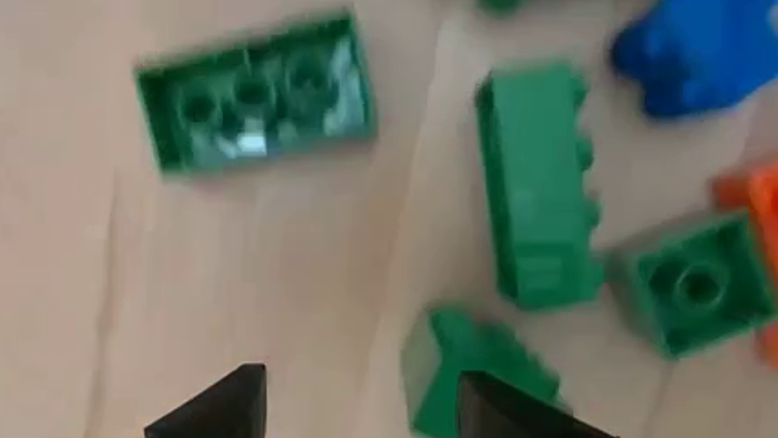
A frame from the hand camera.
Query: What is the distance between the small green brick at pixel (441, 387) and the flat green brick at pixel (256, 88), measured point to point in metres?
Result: Approximately 0.097 m
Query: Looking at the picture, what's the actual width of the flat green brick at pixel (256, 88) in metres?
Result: Approximately 0.033 m
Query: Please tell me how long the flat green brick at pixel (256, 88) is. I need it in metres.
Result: Approximately 0.064 m
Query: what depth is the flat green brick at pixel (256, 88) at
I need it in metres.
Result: Approximately 0.168 m
